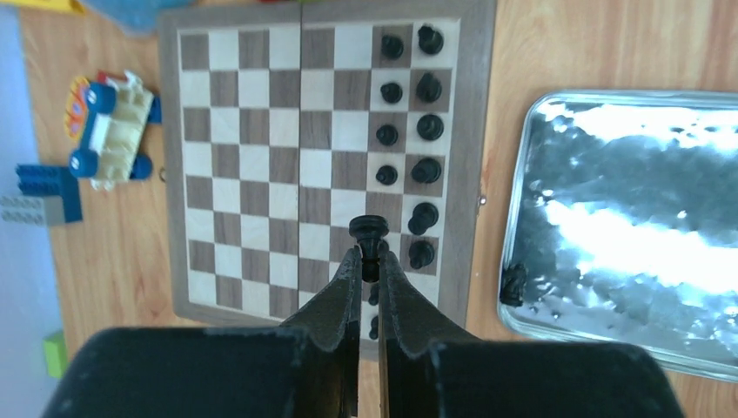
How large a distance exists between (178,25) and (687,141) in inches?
15.81

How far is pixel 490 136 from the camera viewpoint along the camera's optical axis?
0.29 meters

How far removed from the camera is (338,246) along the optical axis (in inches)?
12.30

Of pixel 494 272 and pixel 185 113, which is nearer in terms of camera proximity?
pixel 494 272

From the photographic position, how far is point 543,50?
267 millimetres

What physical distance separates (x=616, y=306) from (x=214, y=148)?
0.35 m

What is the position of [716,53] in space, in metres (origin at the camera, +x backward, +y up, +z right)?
(-0.239, 0.102, 0.218)

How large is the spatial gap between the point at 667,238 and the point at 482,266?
0.13m

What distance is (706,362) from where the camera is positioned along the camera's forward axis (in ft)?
0.87

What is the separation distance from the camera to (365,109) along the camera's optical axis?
0.29 metres

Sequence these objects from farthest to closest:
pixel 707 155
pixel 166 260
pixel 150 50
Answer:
pixel 166 260
pixel 150 50
pixel 707 155

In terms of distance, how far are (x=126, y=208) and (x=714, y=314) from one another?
0.54 m

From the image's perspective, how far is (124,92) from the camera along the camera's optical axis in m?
0.33

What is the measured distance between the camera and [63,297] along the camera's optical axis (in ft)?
1.52

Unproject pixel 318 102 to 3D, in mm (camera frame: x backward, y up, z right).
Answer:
(-296, 87, -45)

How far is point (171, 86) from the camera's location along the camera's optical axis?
0.34 m

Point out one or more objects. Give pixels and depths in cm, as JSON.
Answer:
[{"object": "board", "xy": [243, 157], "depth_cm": 32.5}, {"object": "silver tray", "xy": [627, 287], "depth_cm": 27.2}]

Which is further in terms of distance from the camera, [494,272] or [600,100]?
[494,272]
